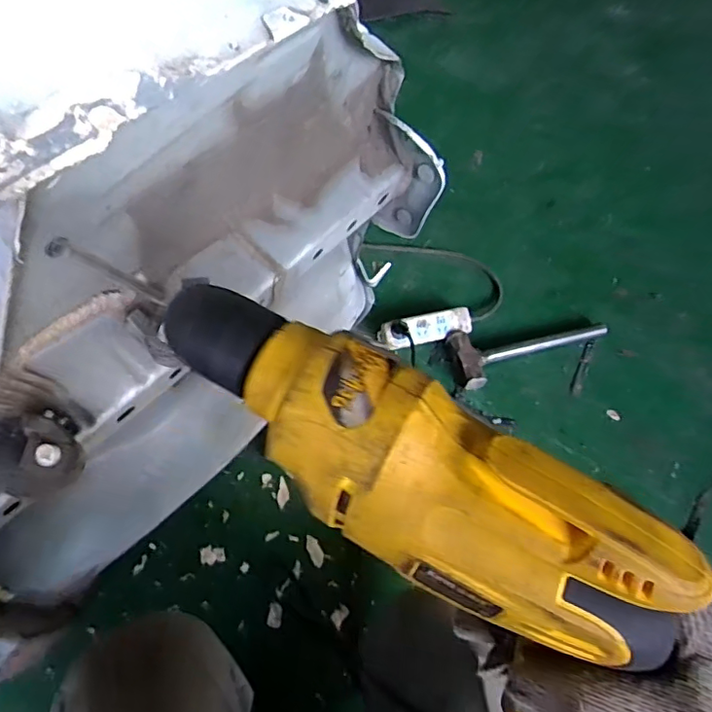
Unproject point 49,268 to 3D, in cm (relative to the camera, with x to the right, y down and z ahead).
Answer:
(-21.3, -6.0, 38.2)

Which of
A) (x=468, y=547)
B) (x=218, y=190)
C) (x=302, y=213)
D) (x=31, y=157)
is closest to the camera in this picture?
(x=468, y=547)

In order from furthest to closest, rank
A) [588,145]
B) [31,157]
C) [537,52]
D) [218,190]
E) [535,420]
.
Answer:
[537,52] → [588,145] → [535,420] → [218,190] → [31,157]

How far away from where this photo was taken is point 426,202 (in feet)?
2.115

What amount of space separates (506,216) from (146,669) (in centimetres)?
131.8

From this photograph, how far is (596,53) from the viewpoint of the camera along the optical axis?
189.6cm

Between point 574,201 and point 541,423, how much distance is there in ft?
2.166

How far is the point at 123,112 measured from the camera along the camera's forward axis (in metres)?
0.305

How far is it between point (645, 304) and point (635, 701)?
125.7 cm

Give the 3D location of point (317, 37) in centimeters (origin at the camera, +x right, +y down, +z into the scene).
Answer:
(-3.0, -24.6, 42.5)

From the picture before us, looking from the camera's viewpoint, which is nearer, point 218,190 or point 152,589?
point 218,190

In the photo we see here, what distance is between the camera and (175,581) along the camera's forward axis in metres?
0.839

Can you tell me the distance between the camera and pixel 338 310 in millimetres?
763

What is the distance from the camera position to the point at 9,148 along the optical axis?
0.909 feet

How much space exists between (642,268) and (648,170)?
16.84 inches

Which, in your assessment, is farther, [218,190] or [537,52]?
[537,52]

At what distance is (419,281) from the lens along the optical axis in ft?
3.873

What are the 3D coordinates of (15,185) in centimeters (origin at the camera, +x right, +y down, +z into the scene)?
(-16.9, -8.5, 27.3)

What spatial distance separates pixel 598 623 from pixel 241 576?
0.757 meters

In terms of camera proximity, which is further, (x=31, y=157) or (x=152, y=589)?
(x=152, y=589)

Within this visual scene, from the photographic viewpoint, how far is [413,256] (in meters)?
1.213

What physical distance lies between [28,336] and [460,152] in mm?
1242

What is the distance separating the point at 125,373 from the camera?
0.463 meters
